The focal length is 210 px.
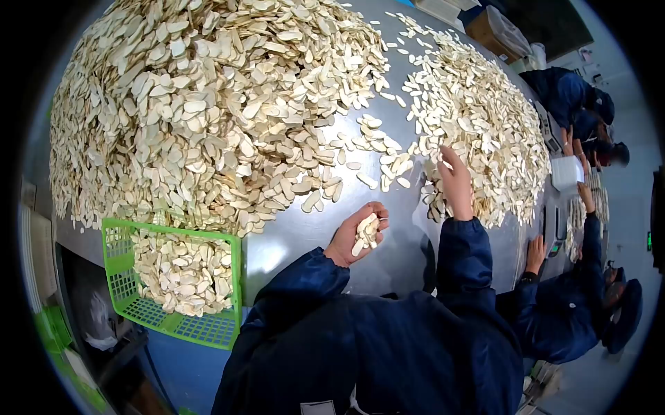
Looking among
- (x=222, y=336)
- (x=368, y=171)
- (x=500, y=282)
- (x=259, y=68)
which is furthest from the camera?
(x=500, y=282)

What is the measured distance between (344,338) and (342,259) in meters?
0.170

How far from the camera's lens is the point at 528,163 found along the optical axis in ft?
1.478

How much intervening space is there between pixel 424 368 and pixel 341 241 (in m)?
0.252

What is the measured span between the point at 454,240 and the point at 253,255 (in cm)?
39.2

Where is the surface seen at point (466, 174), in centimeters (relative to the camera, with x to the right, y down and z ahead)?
(23.5, -8.6, 35.4)

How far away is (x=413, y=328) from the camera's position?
0.783 ft

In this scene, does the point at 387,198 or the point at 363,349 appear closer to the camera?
the point at 363,349

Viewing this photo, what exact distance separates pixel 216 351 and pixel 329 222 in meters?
0.337

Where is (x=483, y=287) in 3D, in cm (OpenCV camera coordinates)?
(27.9, 13.5, 34.4)

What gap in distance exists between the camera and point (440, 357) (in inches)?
7.60

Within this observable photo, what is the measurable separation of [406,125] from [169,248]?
59.0 cm

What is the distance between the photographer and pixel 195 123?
0.215 metres

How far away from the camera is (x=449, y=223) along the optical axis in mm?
379

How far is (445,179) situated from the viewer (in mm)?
373

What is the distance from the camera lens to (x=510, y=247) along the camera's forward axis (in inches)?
22.09

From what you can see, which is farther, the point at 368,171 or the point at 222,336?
the point at 368,171

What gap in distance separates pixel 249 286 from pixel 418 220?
0.398m

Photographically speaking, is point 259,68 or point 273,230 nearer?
point 259,68

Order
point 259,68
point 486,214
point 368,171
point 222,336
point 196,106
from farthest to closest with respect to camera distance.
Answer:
point 486,214 → point 368,171 → point 222,336 → point 259,68 → point 196,106

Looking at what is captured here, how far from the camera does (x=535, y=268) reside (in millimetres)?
546

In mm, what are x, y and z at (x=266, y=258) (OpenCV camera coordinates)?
(-153, 76, 398)

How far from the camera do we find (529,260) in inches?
22.77
